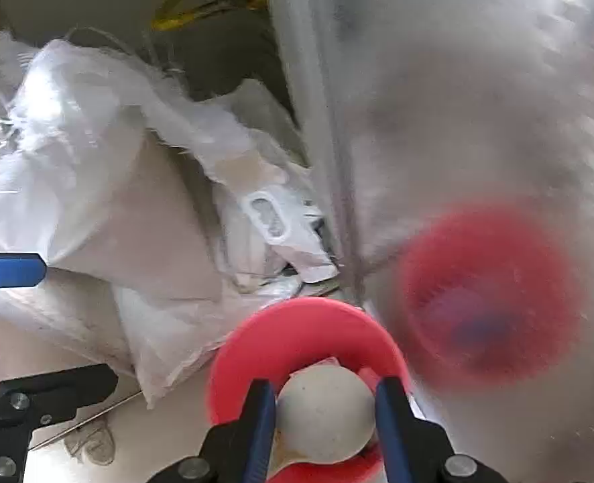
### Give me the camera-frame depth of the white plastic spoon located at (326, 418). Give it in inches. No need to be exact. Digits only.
4

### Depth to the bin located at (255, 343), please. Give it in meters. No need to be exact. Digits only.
0.47

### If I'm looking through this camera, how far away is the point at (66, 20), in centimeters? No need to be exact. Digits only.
37

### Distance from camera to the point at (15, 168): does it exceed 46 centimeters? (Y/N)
N

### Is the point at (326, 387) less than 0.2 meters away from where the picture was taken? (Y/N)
Y

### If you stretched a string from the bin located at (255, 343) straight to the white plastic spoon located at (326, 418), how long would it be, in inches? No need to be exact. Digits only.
15

